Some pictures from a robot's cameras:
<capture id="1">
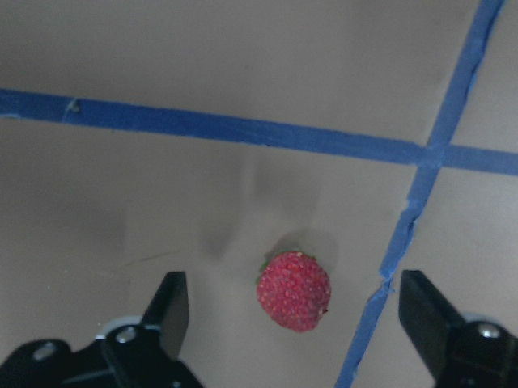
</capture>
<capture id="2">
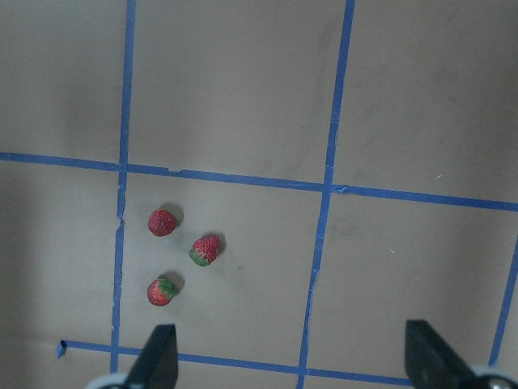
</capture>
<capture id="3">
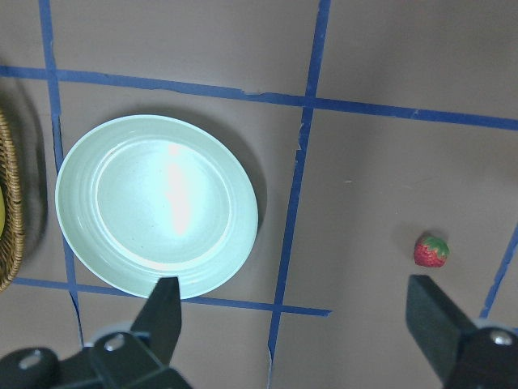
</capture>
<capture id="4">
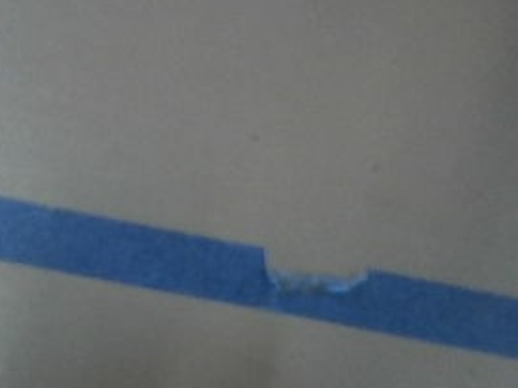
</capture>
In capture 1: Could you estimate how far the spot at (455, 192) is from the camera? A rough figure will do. around 0.16 m
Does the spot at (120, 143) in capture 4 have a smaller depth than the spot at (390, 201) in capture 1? yes
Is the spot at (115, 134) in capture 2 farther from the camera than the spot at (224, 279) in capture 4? yes
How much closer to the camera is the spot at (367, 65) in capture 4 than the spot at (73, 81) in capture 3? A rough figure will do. 0.21 m
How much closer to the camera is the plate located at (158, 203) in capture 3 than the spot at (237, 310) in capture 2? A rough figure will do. 0.08 m
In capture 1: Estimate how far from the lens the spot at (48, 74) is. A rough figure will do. around 0.13 m
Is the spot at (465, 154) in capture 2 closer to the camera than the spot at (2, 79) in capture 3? no
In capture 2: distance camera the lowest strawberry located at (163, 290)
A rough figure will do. around 0.44 m
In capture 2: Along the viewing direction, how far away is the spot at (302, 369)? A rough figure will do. around 0.48 m
